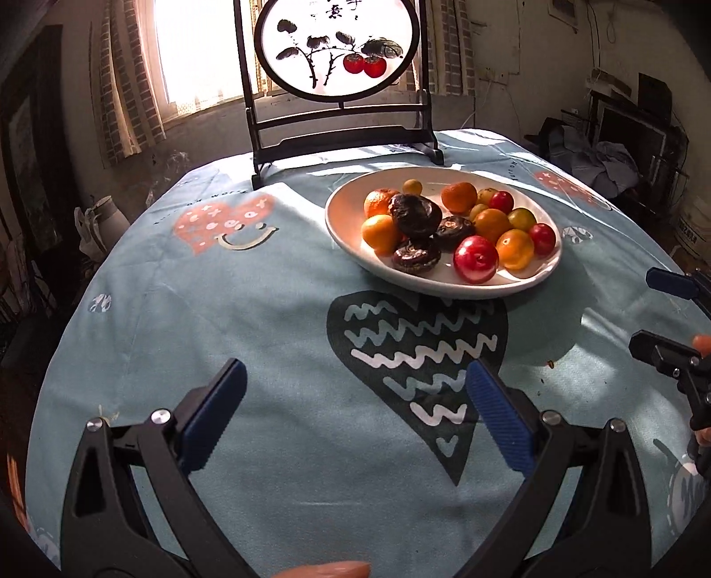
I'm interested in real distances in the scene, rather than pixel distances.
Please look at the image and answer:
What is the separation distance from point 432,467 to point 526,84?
1.577 meters

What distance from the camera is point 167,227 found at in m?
0.333

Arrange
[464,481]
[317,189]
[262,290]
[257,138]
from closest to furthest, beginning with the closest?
[464,481], [262,290], [317,189], [257,138]

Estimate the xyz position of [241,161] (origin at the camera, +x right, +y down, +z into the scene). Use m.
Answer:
(-0.277, -0.294, 0.579)

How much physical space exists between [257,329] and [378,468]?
0.457 feet

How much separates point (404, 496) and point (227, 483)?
0.104 m

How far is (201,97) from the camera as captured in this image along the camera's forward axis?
31.16 inches

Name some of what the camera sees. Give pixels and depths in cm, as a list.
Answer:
- stand (338, 58): 37.7 cm
- white plate (347, 214): 29.5 cm
- light blue tablecloth (222, 311): 22.3 cm

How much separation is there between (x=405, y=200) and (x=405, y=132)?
365 mm

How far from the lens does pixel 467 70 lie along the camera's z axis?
0.755m

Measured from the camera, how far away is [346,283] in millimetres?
240

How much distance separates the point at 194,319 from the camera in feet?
0.709

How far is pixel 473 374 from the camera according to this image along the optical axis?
10.6cm

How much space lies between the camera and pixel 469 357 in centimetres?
17.9

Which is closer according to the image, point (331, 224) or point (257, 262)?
point (331, 224)

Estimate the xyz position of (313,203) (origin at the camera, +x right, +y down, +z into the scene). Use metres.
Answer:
(-0.057, -0.108, 0.360)

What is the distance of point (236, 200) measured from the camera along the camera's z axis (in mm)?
392

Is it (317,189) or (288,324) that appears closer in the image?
(288,324)
